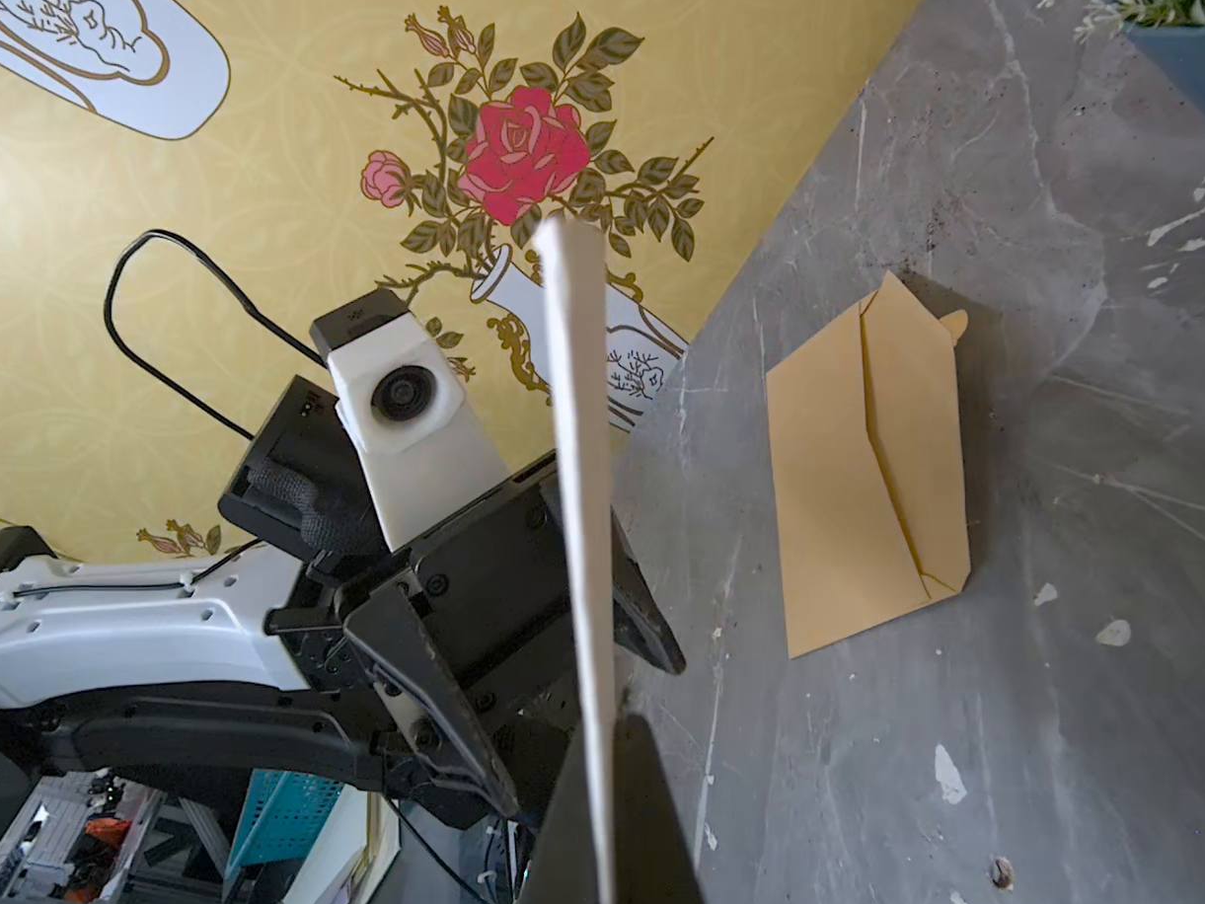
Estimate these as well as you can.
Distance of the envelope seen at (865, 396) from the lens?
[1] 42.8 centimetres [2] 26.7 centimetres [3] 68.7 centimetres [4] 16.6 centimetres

1

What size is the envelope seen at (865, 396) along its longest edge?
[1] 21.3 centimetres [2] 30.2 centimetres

1

